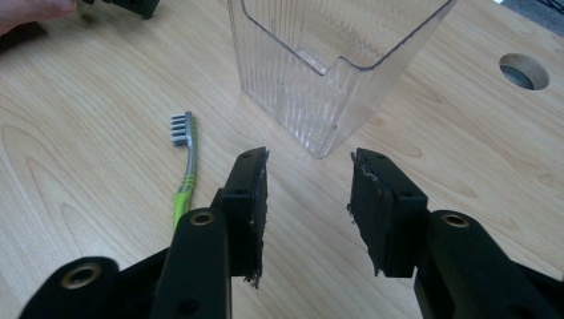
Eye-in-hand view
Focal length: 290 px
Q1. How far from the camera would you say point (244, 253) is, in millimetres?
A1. 78 millimetres or so.

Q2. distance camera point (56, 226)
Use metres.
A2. It's roughly 0.192 metres from the lens.

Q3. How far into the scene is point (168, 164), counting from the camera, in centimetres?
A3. Roughly 21.9 centimetres from the viewpoint.

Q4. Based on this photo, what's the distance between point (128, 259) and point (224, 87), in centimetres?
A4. approx 15.4 centimetres

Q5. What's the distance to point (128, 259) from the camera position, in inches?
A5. About 7.3 inches.

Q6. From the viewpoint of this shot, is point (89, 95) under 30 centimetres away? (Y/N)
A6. Y

